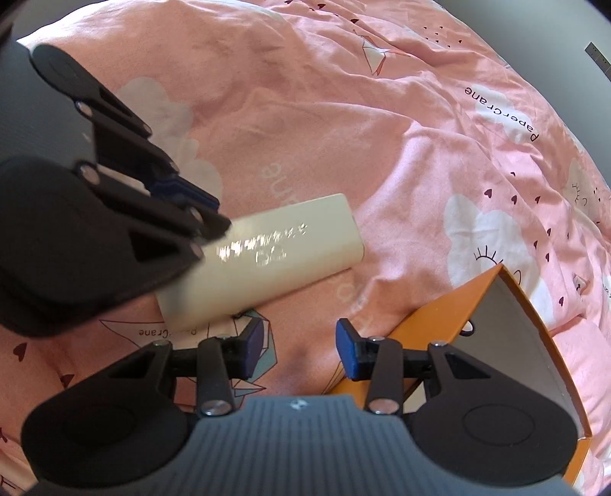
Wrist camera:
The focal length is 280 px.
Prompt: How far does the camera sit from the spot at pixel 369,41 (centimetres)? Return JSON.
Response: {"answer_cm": 36.4}

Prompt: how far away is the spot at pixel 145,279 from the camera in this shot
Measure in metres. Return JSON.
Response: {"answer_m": 0.072}

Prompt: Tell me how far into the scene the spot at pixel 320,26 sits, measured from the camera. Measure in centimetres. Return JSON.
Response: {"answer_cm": 30.6}

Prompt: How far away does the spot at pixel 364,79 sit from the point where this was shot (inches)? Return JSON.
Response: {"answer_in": 11.6}

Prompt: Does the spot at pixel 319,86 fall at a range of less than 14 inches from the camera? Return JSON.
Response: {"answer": true}

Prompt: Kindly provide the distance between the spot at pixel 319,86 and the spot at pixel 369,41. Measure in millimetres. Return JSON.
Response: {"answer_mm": 215}

